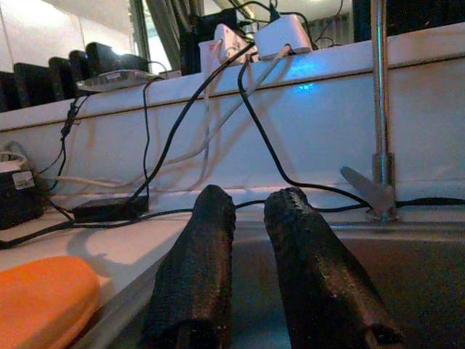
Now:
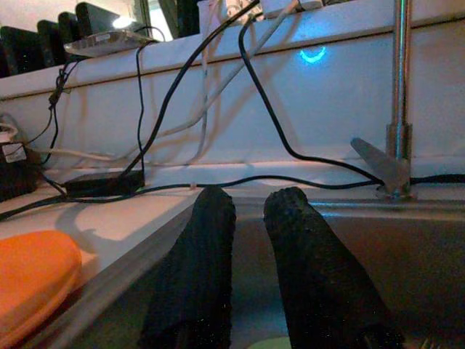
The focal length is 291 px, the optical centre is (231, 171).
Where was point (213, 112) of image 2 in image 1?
[214, 142]
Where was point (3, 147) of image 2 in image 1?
[14, 175]
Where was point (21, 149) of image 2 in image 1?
[30, 177]
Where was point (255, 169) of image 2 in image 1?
[253, 194]
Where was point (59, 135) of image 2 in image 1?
[66, 163]
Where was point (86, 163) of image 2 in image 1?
[92, 190]
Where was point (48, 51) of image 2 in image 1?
[58, 85]
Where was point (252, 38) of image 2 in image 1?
[250, 78]
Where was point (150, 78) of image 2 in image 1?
[155, 110]
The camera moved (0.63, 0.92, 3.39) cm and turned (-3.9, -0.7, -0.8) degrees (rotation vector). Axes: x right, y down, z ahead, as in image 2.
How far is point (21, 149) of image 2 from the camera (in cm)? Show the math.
In image 1: (30, 177)
Lens distortion: small
Without the rotation = (30, 177) rotated by (3.9, 0.7, 0.8) degrees = (35, 154)
Parallax in x = 35 − 21 = 14 px
Pixels from centre = 35 − 231 = -196 px
Depth = (focal length × move right − pixels from centre × move ahead) ÷ parallax = (291 × 0.63 − (-196) × 3.39) ÷ 14 = (183.33 − (-664.44)) ÷ 14 = 847.77 ÷ 14 = 60.6 cm
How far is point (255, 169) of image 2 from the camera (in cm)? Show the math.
In image 1: (253, 194)
Lens distortion: small
Without the rotation = (253, 194) rotated by (3.9, 0.7, 0.8) degrees = (256, 174)
Parallax in y = 174 − 169 = 5 px, too small to triangulate
Depth ≈ 46.2 cm
